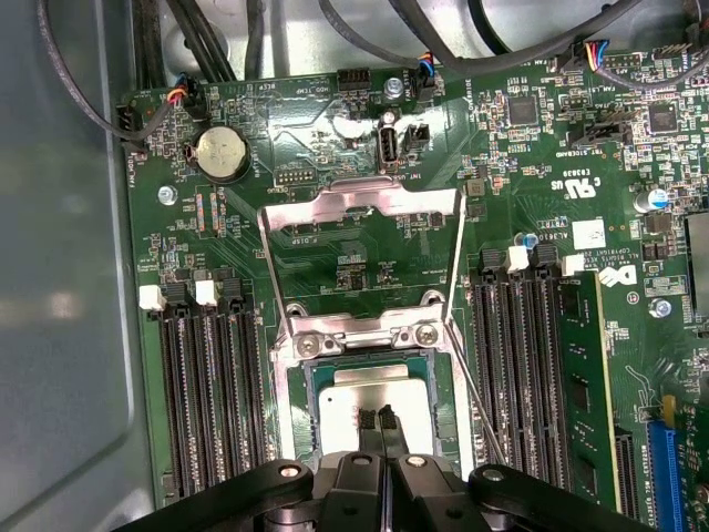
The depth of the cpu seen at [368, 389] is 16.7 cm.
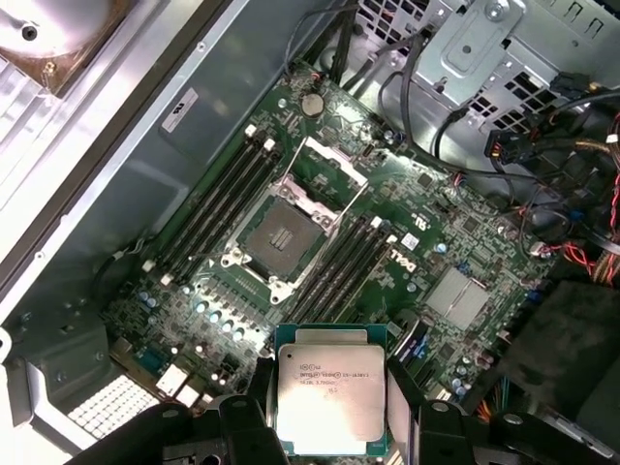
The depth of the spot at pixel [605, 305] is 26.8 cm.
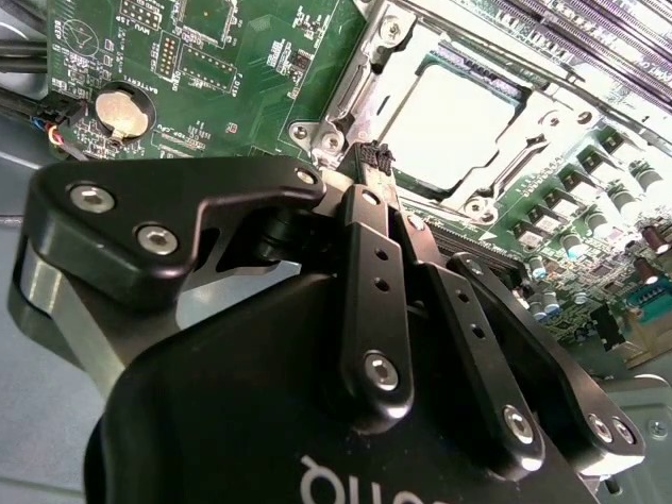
The depth of the cpu cover seen at [369, 77] is 14.7 cm.
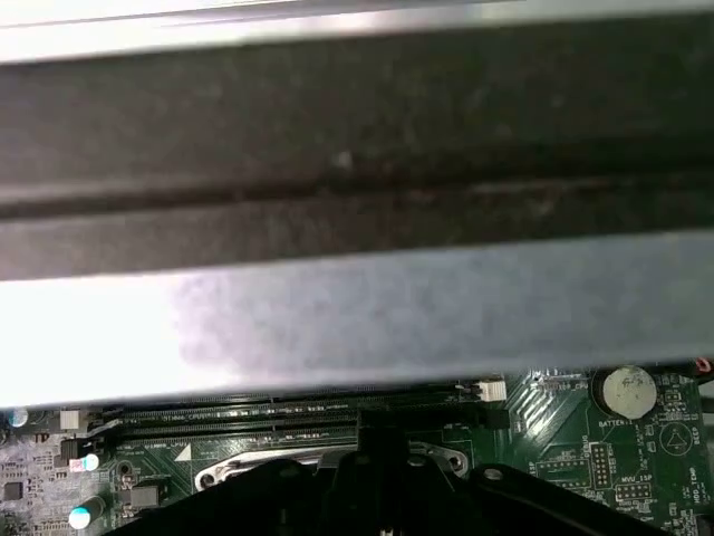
The depth of the spot at pixel [150, 439] is 16.8 cm.
